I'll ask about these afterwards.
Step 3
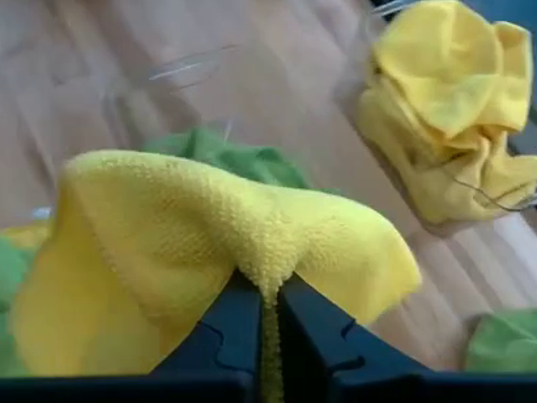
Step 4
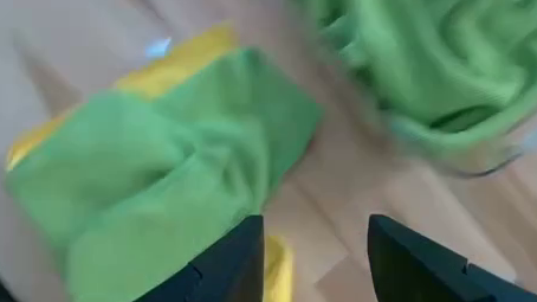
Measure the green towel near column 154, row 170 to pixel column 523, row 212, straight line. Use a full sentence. The distance of the green towel near column 154, row 170 from pixel column 523, row 212 is about 29.0cm.
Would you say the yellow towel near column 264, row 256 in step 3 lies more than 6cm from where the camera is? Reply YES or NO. YES
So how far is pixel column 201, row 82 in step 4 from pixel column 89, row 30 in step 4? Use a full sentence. The real-world distance between pixel column 201, row 82 in step 4 and pixel column 89, row 30 in step 4 is approximately 10.5cm.
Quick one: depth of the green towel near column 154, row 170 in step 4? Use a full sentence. The estimated depth of the green towel near column 154, row 170 in step 4 from the camera is 26.9cm.
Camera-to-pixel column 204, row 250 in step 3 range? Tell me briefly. The depth of pixel column 204, row 250 in step 3 is 11.0cm.
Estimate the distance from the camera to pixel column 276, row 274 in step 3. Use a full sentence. The distance between the lens and pixel column 276, row 274 in step 3 is 9.7cm.
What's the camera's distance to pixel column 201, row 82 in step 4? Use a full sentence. From the look of it, pixel column 201, row 82 in step 4 is 29.6cm from the camera.
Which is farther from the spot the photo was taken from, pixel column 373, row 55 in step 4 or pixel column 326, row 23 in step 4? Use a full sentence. Out of pixel column 373, row 55 in step 4 and pixel column 326, row 23 in step 4, the one further from the camera is pixel column 326, row 23 in step 4.
